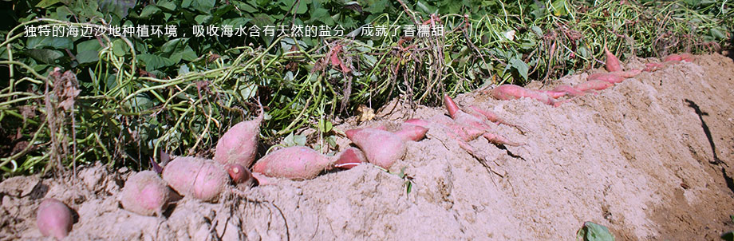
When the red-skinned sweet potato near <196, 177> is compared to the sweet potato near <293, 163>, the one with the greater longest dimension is the sweet potato.
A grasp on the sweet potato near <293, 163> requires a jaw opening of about 6.3 cm.
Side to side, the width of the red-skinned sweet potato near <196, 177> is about 6.7 cm.
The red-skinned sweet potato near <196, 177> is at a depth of 89.5 cm.
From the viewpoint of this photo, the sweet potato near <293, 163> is 102.1 cm away.
